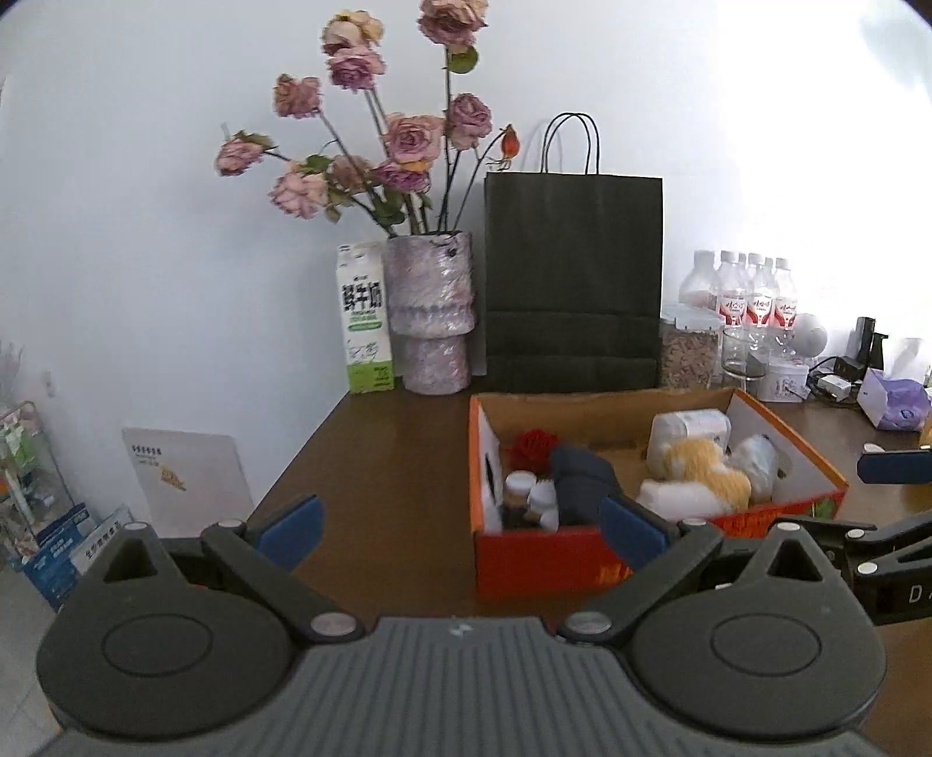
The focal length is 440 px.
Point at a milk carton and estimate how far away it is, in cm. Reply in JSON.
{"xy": [360, 279], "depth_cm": 62.1}
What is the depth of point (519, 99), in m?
0.58
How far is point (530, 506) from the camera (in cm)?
38.5
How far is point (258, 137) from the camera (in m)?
0.47
